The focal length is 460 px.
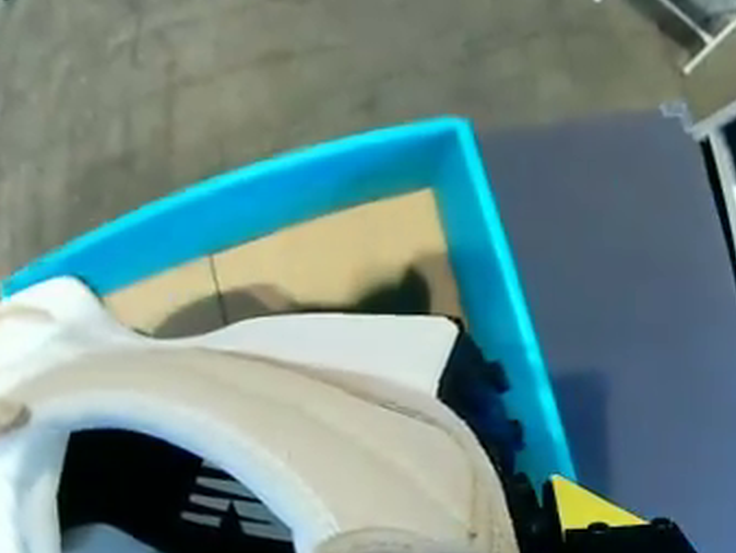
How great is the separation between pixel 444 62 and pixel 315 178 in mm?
1117

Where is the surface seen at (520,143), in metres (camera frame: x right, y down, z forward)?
(0.146, -0.136, 0.428)

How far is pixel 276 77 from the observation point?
1.25m

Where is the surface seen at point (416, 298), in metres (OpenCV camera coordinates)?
(0.042, 0.019, 0.403)

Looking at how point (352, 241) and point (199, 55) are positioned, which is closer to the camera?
point (352, 241)

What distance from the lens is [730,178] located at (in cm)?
107.7

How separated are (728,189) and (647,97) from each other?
417 mm

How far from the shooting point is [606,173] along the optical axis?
42.2cm

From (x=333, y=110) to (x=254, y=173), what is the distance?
1031 millimetres

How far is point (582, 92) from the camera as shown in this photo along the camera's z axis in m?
1.24

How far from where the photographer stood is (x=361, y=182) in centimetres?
35.0

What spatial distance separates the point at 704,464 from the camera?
1.244 ft

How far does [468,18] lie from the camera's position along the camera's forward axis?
4.166 feet

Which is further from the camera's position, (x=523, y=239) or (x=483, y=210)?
(x=523, y=239)

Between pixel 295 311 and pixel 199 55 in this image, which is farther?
pixel 199 55

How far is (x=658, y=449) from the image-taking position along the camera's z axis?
0.38 metres

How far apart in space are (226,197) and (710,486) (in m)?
0.56

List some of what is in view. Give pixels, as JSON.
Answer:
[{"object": "lifted shoe", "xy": [376, 475]}]
